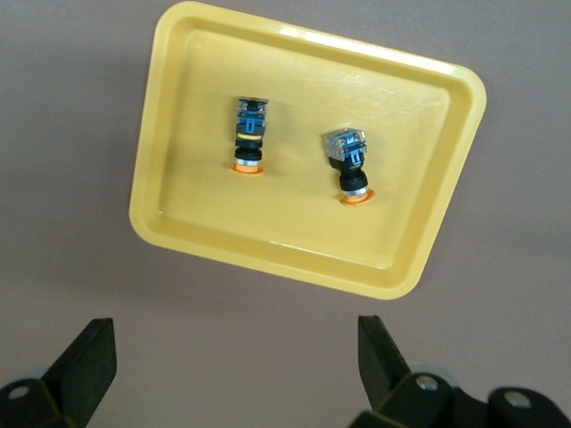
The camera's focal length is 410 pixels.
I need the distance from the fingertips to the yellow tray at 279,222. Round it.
32 cm.
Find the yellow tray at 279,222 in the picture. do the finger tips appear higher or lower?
Lower.
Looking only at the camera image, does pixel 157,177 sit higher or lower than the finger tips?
Higher.
